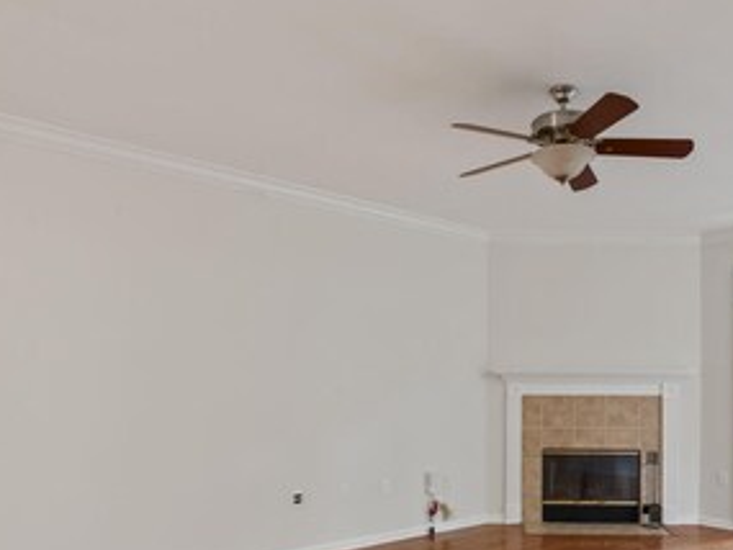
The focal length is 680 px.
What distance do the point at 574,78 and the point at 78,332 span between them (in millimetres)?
3134

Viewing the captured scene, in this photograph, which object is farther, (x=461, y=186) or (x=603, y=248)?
(x=603, y=248)

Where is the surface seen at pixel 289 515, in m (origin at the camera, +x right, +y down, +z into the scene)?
(-0.53, 1.77, 4.90)

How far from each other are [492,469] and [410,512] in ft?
3.13

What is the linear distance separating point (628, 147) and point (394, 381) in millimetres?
3058

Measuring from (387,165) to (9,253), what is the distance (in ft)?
7.27

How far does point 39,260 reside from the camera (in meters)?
4.28

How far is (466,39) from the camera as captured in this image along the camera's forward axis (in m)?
2.89

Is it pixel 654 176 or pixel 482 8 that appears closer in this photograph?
pixel 482 8

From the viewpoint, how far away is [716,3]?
2.50 m

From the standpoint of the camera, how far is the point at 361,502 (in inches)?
208

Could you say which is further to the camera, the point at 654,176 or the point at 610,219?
the point at 610,219

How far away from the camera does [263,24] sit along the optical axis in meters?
2.95

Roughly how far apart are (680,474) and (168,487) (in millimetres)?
4301

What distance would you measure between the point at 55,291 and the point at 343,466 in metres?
2.29

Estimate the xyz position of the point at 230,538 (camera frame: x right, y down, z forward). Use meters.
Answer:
(-0.90, 1.81, 4.62)

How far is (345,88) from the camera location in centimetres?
347

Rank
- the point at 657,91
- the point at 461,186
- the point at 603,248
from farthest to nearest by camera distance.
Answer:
the point at 603,248
the point at 461,186
the point at 657,91

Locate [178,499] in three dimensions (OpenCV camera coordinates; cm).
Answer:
(-118, 148, 449)

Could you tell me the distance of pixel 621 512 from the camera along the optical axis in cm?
565

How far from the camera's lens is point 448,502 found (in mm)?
5760

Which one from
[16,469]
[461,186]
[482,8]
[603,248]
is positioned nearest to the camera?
[482,8]

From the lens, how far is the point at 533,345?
6150 millimetres
